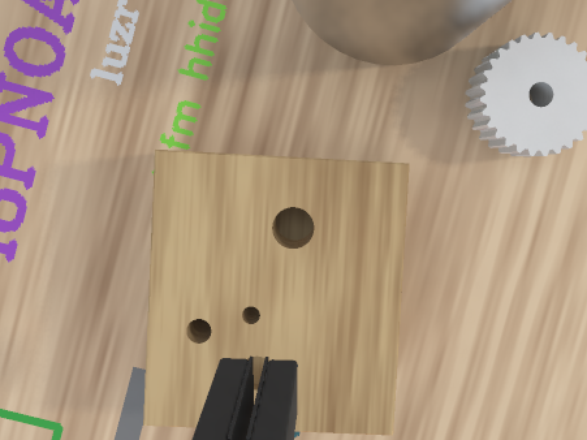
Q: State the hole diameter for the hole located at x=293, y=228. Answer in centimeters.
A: 1.2
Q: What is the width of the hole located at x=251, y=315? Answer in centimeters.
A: 0.5
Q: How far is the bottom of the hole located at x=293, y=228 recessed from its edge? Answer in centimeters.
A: 2.3
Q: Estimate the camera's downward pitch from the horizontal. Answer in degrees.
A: 85
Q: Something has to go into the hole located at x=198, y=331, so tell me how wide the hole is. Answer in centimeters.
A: 0.7
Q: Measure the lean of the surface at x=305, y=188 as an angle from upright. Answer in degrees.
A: 90
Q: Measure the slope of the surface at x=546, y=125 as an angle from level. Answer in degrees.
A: 0
